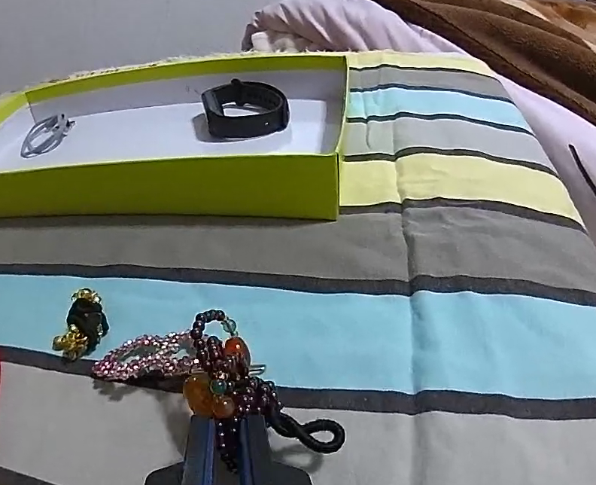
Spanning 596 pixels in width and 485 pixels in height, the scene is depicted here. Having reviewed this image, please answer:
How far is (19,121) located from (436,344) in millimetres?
375

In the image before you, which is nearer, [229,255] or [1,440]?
[1,440]

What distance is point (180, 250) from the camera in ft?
0.675

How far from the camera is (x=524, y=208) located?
214 mm

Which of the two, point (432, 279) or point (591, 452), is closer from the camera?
point (591, 452)

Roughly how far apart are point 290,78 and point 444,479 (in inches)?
11.05

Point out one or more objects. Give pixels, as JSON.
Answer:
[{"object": "beaded bracelet", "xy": [225, 379]}]

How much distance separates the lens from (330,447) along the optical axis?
12.9cm

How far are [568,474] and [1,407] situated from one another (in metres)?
0.204

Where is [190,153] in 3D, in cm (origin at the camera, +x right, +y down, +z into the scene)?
(-6.3, -5.5, 27.2)

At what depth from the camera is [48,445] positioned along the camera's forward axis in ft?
0.429

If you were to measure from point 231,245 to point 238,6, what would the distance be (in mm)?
1290

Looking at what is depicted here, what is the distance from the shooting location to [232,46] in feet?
4.389

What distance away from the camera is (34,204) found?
0.761 feet

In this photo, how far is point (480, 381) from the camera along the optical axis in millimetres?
144

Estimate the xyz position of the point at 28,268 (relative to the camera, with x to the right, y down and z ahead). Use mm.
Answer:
(-135, 10, 205)

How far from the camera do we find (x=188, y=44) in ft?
4.191

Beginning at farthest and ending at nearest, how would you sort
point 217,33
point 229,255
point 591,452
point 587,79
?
point 217,33
point 587,79
point 229,255
point 591,452
